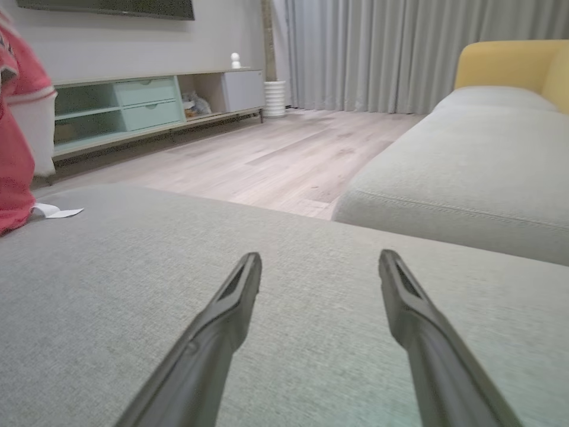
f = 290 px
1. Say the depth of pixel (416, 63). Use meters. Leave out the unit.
3.08
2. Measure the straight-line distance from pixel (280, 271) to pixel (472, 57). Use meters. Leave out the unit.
2.87
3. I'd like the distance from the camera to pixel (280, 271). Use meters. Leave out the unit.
0.24
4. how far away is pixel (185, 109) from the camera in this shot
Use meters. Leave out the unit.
2.55
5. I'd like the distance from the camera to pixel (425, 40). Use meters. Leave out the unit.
2.95
